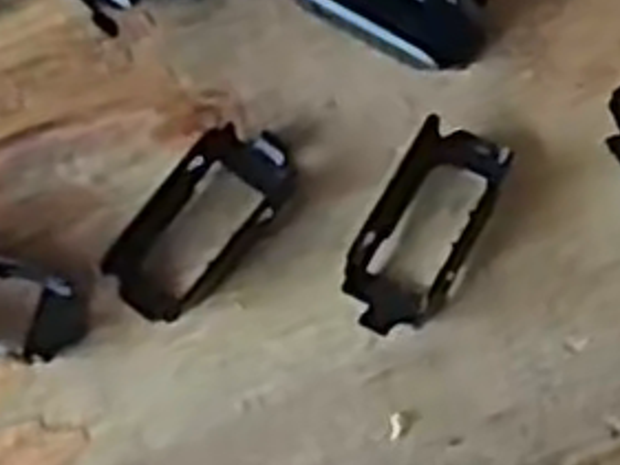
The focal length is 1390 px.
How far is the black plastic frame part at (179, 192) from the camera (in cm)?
32.0
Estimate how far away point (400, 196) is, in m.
0.315
